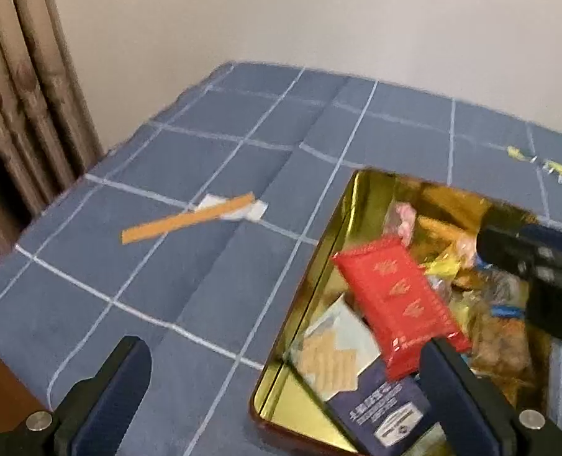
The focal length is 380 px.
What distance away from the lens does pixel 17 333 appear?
27.5cm

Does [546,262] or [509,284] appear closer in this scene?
[546,262]

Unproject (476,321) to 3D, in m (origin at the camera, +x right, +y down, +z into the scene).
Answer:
(0.143, 0.068, 0.248)

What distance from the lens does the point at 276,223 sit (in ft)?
1.158

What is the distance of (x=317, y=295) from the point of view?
11.15 inches

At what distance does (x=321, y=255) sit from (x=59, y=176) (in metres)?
0.925

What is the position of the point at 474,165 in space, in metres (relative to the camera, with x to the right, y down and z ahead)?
(0.233, -0.076, 0.417)

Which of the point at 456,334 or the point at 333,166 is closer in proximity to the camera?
the point at 456,334

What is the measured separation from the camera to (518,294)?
0.251 metres

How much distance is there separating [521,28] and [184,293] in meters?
0.553

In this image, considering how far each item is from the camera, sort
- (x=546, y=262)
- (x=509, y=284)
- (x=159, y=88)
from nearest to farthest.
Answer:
(x=546, y=262) < (x=509, y=284) < (x=159, y=88)

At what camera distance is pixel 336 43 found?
0.564 m

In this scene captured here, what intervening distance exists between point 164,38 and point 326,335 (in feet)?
2.248

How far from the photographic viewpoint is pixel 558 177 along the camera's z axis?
40.2 centimetres

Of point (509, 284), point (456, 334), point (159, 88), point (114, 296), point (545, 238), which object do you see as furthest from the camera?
point (159, 88)

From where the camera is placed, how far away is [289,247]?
0.334 meters

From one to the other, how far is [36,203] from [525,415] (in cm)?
107.2

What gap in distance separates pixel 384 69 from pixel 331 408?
51.9 centimetres

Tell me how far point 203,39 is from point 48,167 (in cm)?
57.5

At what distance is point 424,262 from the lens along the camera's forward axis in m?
0.310

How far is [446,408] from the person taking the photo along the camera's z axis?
85 mm

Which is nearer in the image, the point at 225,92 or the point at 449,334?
the point at 449,334

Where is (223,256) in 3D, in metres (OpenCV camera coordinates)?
(-0.049, 0.024, 0.323)
